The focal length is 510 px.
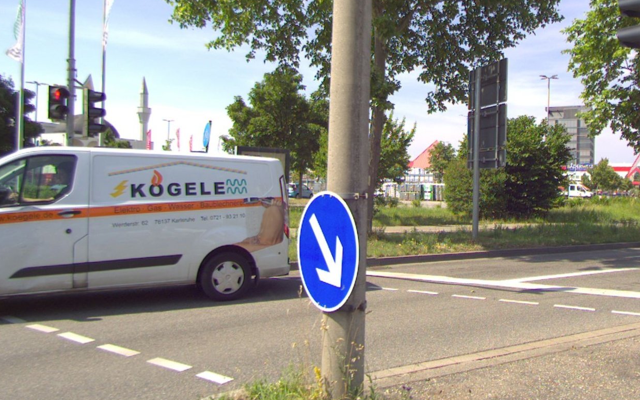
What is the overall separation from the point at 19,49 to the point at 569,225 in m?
27.2

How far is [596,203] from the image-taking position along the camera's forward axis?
27.4 metres

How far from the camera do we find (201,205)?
694cm

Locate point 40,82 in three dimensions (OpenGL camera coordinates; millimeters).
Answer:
(-4573, 1882, -9075)

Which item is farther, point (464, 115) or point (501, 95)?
point (464, 115)

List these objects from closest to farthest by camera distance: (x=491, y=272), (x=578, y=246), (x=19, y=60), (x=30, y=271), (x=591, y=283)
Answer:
(x=30, y=271) → (x=591, y=283) → (x=491, y=272) → (x=578, y=246) → (x=19, y=60)

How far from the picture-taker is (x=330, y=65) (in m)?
15.6

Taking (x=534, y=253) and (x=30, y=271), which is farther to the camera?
(x=534, y=253)

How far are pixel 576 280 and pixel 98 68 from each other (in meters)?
22.7

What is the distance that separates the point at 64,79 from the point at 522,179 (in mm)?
20553

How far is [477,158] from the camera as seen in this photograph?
47.7 feet

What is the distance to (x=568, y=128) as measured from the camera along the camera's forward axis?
22977mm

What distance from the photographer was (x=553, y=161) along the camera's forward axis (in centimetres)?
2372

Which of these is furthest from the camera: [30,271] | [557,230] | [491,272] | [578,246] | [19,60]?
[19,60]

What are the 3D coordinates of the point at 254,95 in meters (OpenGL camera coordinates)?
(-3.22, 5.10, -26.20)

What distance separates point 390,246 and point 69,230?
646 centimetres

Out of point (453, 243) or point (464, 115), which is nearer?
point (453, 243)

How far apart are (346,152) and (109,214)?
1427cm

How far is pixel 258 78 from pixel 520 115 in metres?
13.9

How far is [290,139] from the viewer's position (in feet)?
85.7

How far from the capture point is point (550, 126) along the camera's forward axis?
77.5 ft

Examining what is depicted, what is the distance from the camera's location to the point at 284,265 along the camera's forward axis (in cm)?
748

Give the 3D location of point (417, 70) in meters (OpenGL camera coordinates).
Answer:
(3.32, 4.19, -16.80)
